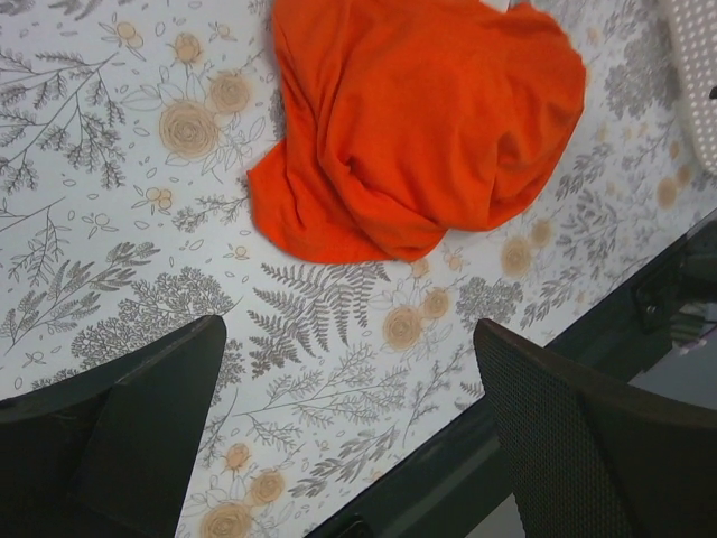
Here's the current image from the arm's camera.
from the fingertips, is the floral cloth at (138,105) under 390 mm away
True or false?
true
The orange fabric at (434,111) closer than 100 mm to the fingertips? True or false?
false
